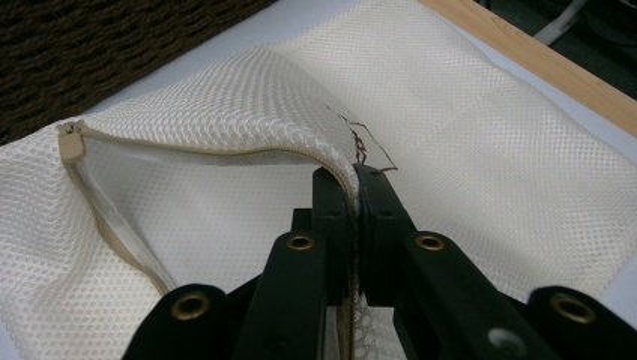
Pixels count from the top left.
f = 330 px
What's the z-distance of the spot at x=490, y=113 from the camera? Measure in mm. Tell me briefly. -> From the viewpoint of this photo, the spot at x=490, y=113 is 259 mm away.
How far is the spot at x=268, y=203 from me, looking through this camera? Measure in mm. Tell me briefly. -> Looking through the camera, the spot at x=268, y=203 is about 218 mm away.
the spot at x=63, y=336 further from lens than the spot at x=111, y=36 -> No
